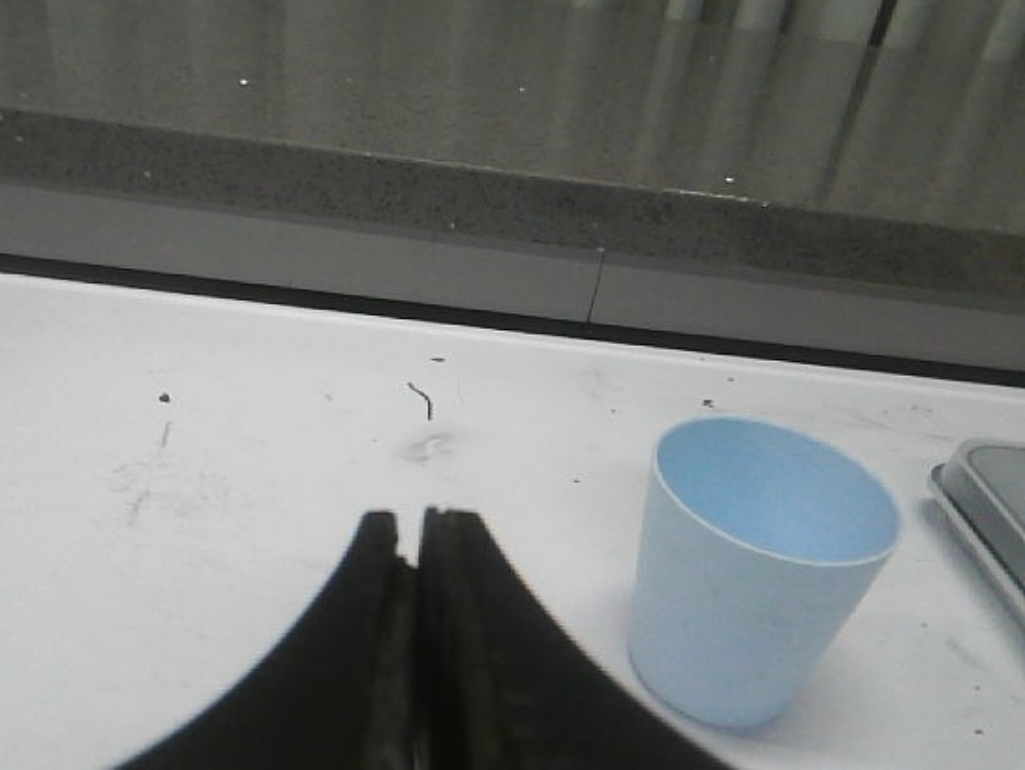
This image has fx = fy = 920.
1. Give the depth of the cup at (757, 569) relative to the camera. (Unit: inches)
Maybe 10.4 inches.
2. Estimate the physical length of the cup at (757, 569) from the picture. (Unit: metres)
I make the cup at (757, 569) about 0.102 metres.
